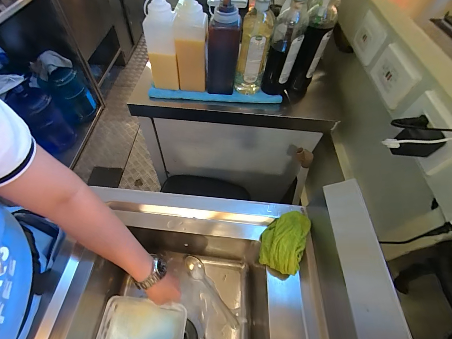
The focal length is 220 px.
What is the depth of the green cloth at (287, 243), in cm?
40.1
